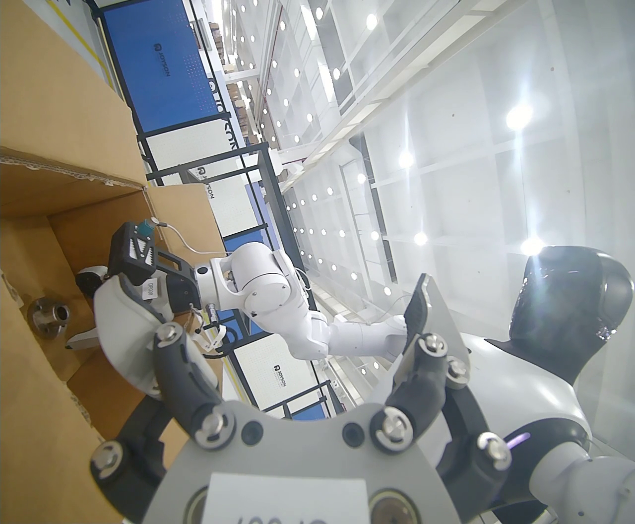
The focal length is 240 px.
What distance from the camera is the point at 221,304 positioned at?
33.7cm

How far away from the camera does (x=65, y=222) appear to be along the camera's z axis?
0.34m

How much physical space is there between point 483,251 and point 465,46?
3261mm

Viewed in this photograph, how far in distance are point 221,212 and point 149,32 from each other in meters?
2.07

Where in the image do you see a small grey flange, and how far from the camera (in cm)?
(50, 314), 28.1 cm

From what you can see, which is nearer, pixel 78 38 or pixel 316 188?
pixel 78 38

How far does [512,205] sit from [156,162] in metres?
5.04

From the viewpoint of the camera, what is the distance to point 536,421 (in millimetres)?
293

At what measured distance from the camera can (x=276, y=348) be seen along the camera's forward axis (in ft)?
10.86

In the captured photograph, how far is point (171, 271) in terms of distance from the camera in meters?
0.28

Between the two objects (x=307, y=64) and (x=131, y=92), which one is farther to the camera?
(x=307, y=64)

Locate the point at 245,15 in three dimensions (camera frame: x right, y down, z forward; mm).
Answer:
(-1586, -6921, 6065)

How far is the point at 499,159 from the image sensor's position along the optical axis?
349.7cm

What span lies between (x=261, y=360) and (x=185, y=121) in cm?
311.9

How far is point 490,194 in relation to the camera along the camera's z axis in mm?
3740

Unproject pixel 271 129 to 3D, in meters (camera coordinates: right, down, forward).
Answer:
(-1.073, -4.537, 7.780)

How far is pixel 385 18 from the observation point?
3.85m

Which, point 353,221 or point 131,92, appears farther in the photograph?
point 353,221
